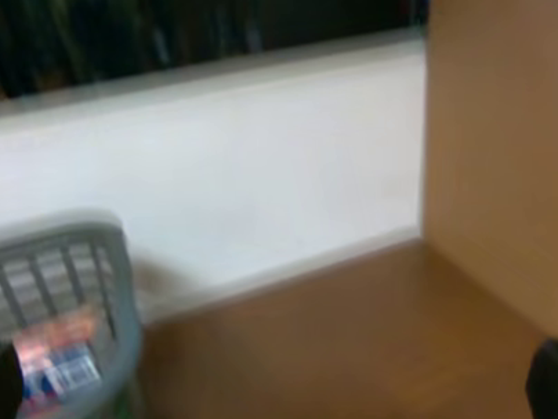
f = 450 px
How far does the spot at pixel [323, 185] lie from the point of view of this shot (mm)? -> About 812 mm from the camera.
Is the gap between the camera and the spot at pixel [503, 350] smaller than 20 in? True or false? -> False
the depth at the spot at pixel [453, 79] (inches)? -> It's about 28.5 in away.
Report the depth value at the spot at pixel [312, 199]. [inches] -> I'd say 32.1 in.
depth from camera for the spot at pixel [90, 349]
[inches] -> Roughly 18.4 in.
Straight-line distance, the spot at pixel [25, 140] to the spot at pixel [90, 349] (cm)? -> ~32.1 cm
